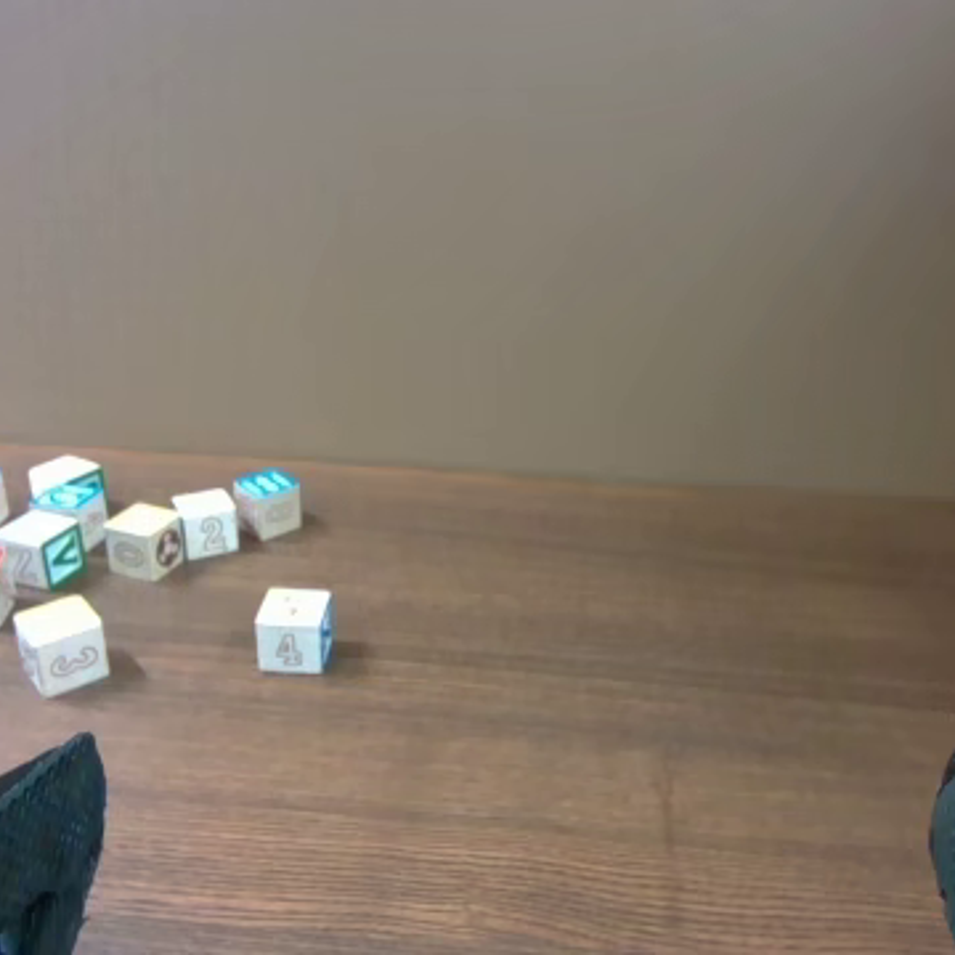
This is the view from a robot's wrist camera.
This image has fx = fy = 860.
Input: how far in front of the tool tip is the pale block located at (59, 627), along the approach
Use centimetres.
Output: Close to 24.7 cm.
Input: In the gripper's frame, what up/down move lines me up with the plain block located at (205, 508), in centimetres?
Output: The gripper's vertical error to the plain block located at (205, 508), expressed in its own frame, is 15.3 cm down.
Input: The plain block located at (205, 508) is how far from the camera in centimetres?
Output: The plain block located at (205, 508) sits about 49.7 cm away.
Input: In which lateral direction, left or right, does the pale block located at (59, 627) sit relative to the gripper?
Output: From what I can see, left.
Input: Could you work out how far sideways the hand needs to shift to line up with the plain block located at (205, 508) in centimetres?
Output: Around 18.4 cm left.
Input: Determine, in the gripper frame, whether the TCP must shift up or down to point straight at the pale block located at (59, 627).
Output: In the tool frame, the vertical direction toward the pale block located at (59, 627) is down.
